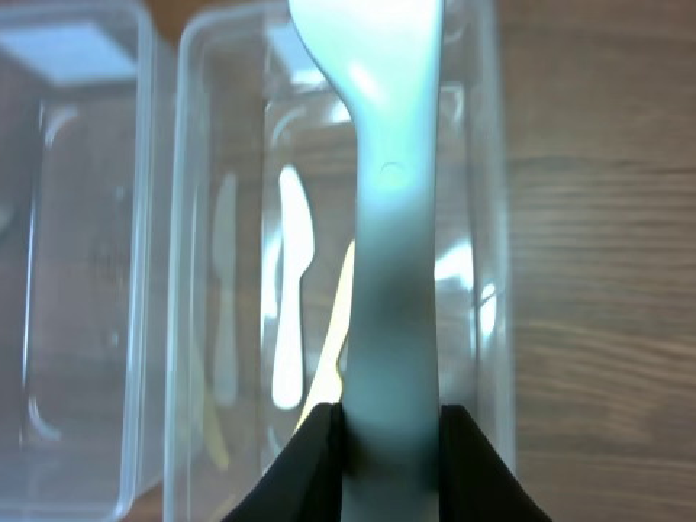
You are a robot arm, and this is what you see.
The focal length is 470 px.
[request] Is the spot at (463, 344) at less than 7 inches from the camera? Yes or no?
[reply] No.
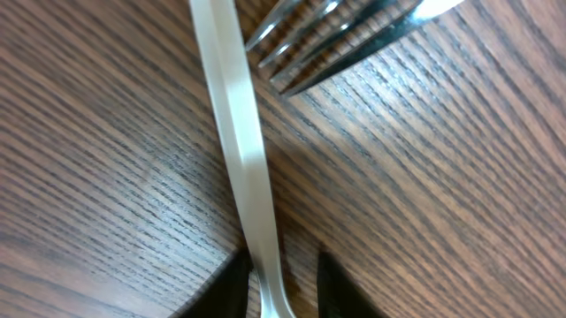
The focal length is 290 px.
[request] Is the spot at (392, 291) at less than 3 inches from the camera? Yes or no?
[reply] No.
